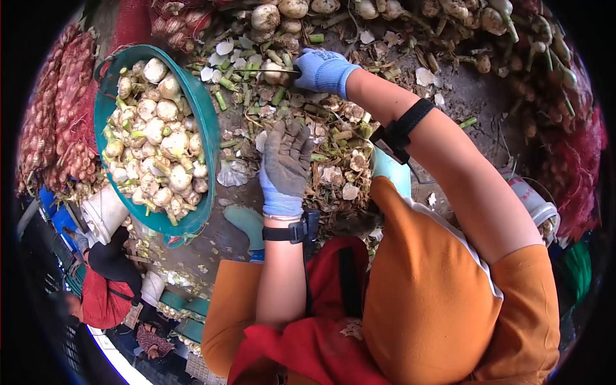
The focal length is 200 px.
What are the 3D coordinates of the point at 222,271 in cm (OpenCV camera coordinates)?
(-25.1, 21.2, 47.2)

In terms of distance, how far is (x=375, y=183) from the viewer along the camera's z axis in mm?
324

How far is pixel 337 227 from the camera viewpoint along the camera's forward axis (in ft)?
1.61

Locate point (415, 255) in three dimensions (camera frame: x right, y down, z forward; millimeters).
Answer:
(92, 56, 155)

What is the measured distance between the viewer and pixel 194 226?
1.400ft

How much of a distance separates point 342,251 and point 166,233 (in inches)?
20.03

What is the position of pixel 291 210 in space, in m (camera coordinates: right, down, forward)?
(-0.036, 0.026, 0.317)

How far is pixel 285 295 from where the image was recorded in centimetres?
28.6

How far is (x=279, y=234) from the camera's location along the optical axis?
1.025 feet

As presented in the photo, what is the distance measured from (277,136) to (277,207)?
11.5cm

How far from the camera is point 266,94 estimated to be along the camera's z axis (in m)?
0.37

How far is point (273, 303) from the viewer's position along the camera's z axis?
0.28m

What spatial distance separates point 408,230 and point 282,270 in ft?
0.67

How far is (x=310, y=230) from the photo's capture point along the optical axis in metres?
0.36

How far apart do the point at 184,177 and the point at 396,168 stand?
452 mm

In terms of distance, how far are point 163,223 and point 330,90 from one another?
0.58m

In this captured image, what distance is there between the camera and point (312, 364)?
0.479 feet

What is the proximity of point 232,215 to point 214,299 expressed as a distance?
0.26 metres
